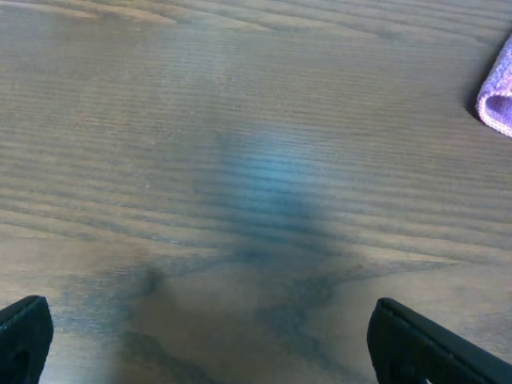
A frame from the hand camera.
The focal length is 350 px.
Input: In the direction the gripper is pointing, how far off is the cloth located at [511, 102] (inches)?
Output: 6.9
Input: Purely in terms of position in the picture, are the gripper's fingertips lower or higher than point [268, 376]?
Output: higher
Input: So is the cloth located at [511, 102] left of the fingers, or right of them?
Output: right
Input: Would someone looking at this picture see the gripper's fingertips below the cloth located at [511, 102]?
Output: yes
